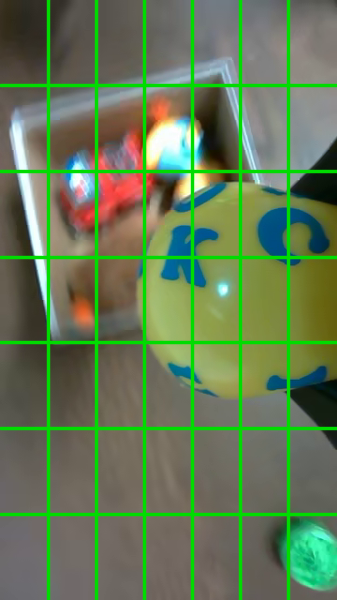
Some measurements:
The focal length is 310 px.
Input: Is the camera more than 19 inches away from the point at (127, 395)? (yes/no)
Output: No
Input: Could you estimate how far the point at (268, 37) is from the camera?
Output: 14.1 inches
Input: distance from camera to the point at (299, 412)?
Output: 12.5 inches
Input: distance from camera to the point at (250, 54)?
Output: 14.1 inches
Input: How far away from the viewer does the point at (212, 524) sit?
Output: 12.3 inches
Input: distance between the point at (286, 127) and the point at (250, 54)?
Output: 4.0 inches
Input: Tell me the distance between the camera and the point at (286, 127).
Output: 13.7 inches
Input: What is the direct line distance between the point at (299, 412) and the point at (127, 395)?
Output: 7.2 inches
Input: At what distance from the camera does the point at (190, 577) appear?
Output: 12.1 inches
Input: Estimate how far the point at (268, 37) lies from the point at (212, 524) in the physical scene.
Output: 21.7 inches
